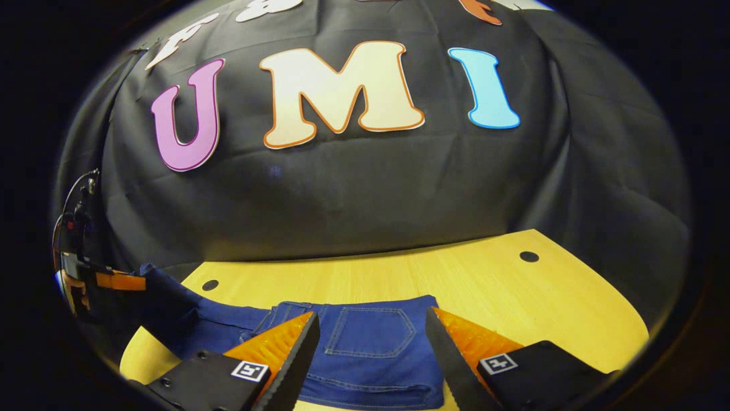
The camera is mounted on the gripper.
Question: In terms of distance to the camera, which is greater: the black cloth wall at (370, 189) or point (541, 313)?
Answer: black cloth wall at (370, 189)

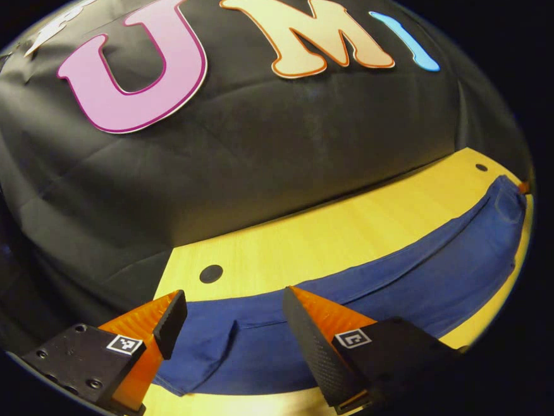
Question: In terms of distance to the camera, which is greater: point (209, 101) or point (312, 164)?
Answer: point (312, 164)

